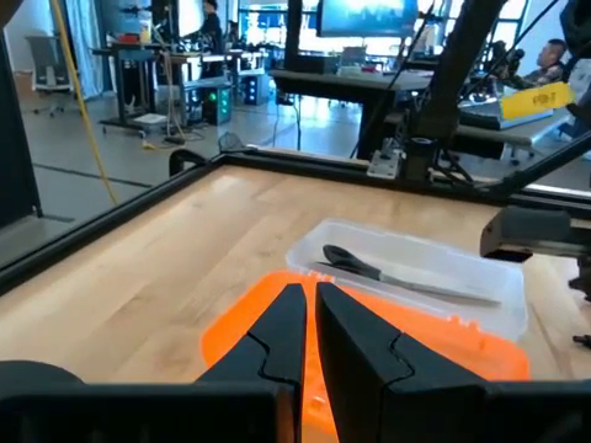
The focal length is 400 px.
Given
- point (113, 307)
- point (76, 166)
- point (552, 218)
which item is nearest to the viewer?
point (552, 218)

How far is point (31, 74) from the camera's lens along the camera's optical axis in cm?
456.3

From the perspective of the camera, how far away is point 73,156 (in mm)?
3499

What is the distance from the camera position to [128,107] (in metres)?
4.505

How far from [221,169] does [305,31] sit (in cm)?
69.6

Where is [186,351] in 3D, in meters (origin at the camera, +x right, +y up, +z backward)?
(-0.090, -0.107, -0.321)

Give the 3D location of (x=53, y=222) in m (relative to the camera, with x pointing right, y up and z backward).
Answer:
(-1.474, -0.003, -2.328)

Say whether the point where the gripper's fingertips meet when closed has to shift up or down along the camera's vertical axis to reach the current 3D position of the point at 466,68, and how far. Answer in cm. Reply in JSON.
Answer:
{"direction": "up", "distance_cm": 23.4}

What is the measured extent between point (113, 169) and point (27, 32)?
2.617 m

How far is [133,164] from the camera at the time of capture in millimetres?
3420

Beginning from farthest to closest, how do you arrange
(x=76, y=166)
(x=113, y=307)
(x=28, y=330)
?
(x=76, y=166) → (x=113, y=307) → (x=28, y=330)

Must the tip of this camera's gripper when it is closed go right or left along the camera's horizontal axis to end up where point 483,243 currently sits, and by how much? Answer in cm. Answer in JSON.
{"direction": "right", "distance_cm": 11.3}

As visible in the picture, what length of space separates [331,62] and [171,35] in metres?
3.536

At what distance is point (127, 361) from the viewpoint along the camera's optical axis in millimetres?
305

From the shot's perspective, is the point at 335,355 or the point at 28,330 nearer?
the point at 335,355

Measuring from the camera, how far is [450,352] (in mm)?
330

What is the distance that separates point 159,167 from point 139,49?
1528 mm

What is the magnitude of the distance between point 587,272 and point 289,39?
1204 millimetres

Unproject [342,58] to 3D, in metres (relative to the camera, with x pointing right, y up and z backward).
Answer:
(0.150, 0.525, -1.296)

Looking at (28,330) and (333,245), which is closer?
(28,330)

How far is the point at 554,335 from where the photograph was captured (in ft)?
1.267

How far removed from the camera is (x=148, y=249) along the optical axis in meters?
0.469

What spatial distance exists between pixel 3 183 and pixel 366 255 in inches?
96.91

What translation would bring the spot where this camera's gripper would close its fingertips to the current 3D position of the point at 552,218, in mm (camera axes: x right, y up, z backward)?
(143, 22, -125)

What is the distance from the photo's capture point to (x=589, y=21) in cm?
26.4

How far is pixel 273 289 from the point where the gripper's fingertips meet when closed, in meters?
0.259

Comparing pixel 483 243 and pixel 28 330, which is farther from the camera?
pixel 28 330
